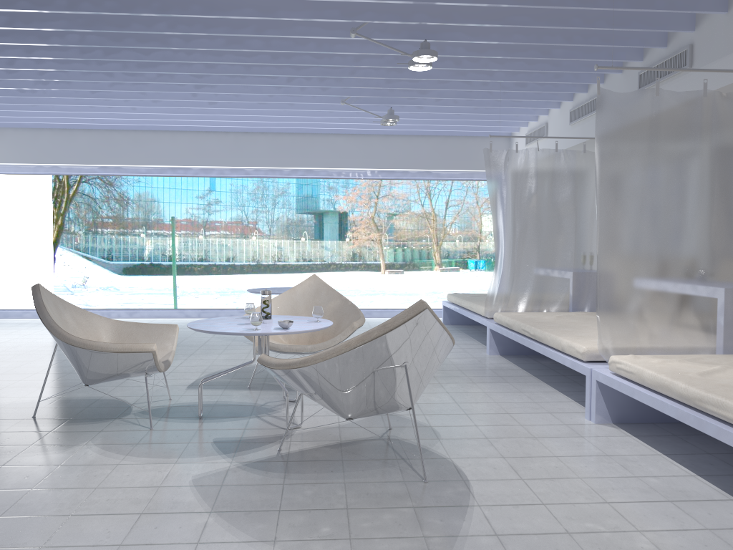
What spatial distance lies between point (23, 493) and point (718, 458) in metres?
3.02

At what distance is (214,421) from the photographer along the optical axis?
3529 mm

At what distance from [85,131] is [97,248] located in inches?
93.8

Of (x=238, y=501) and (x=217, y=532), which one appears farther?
(x=238, y=501)

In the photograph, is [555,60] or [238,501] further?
[555,60]

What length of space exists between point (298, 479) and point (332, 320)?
2133 millimetres

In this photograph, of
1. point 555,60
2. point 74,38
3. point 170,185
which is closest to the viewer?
point 74,38

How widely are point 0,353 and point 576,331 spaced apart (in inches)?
193

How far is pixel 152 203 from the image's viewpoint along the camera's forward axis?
32.8 ft

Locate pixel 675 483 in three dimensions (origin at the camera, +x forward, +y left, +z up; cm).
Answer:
(265, -129, -87)

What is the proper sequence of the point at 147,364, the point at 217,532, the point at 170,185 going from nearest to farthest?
1. the point at 217,532
2. the point at 147,364
3. the point at 170,185

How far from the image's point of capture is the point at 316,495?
2.49m

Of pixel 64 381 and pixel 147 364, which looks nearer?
pixel 147 364

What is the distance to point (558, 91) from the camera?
6050mm

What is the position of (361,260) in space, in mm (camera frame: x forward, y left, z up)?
(10255, 75, 237)

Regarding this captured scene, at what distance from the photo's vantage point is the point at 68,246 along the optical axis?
9.92 metres

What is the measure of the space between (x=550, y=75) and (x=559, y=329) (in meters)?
2.49

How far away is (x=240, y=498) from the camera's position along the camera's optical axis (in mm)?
2455

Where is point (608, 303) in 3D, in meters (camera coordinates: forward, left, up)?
(3.57, -1.36, -0.16)

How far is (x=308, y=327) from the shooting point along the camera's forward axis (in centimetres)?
345

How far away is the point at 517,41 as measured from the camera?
15.1 feet

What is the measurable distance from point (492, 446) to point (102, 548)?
182 centimetres

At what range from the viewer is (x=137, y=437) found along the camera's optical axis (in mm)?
3232
